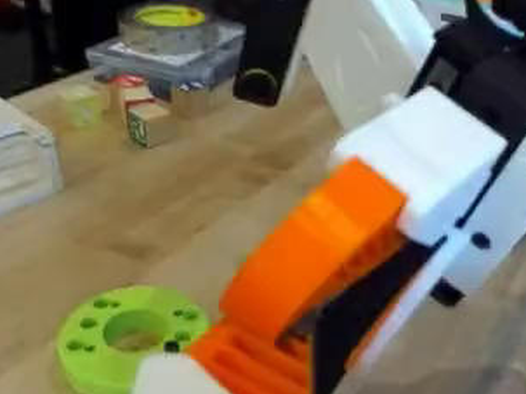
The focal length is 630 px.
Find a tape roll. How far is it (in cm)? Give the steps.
Pixel: (164, 26)
Edge pixels: (119, 32), (216, 25)
Size in the image = sqrt((216 - 119)**2 + (32 - 25)**2) = 97 px
Real size ~ 10.9 cm
Distance from the camera = focal length * real size / size in the image = 630 * 10.9 / 97 = 70.8 cm
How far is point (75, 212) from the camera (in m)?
0.507
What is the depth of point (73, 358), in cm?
35.7
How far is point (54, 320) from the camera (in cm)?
40.7
